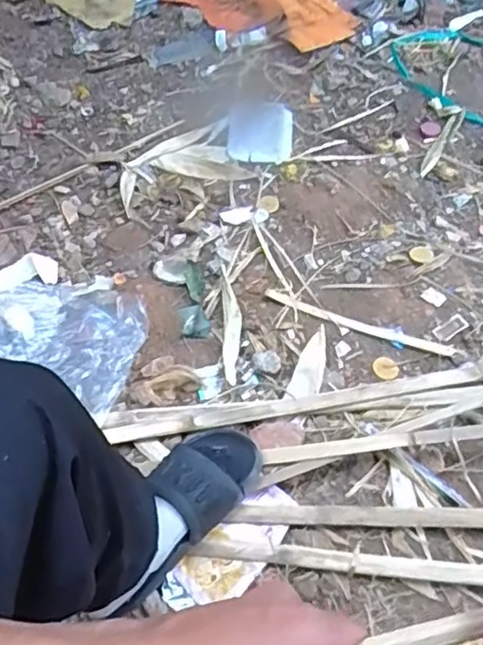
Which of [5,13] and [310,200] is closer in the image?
[310,200]

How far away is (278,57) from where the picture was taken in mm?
1290

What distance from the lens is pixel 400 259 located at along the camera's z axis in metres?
1.025

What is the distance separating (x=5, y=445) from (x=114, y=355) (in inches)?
23.69

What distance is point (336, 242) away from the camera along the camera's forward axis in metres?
1.051

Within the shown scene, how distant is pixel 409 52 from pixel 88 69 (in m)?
0.702

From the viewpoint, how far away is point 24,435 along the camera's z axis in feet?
1.160

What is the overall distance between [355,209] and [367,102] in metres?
0.288

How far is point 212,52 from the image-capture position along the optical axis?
4.398 feet

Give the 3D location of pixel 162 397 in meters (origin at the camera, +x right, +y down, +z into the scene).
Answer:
(-0.115, 0.110, 0.905)

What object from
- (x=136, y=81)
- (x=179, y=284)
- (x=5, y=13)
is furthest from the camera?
(x=5, y=13)

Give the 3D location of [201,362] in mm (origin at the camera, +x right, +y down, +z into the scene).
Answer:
(-62, 61, 944)

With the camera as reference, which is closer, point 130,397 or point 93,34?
point 130,397

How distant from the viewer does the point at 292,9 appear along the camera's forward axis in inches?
52.92

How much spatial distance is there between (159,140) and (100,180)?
148 millimetres

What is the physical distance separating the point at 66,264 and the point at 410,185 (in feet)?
2.063

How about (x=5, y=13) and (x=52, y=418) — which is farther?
(x=5, y=13)

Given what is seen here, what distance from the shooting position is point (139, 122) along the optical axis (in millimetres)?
1247

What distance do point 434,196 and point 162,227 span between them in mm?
488

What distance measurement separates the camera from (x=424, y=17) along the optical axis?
1.338 metres

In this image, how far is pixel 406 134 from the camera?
45.67 inches

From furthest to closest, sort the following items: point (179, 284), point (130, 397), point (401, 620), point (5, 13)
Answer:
point (5, 13)
point (179, 284)
point (130, 397)
point (401, 620)

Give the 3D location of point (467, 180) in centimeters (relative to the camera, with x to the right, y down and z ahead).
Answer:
(40.6, -25.4, 110.0)
